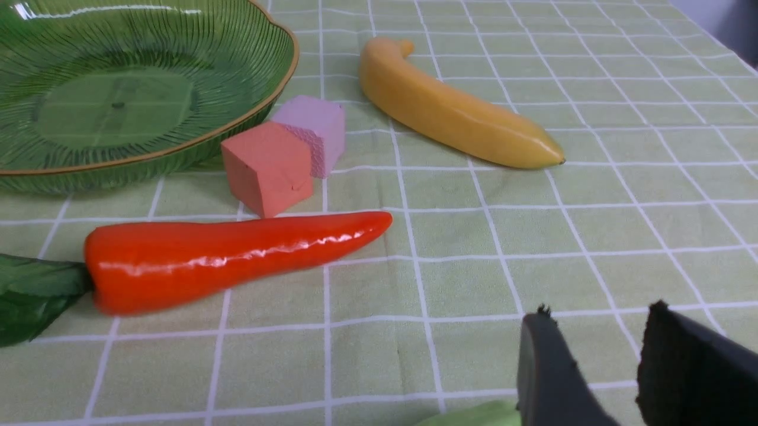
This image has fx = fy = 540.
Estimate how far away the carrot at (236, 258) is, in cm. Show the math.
Real size ≈ 12.1 cm
Edge pixels: (90, 272), (359, 248)
Size in the image = √((359 − 90)² + (272 − 248)²) = 270 px
Distance from the camera = focal length × real size ÷ size in the image = 540 × 12.1 ÷ 270 = 24.2 cm
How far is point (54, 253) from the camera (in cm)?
27.7
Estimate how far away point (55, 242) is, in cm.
28.3
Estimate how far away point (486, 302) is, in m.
0.263
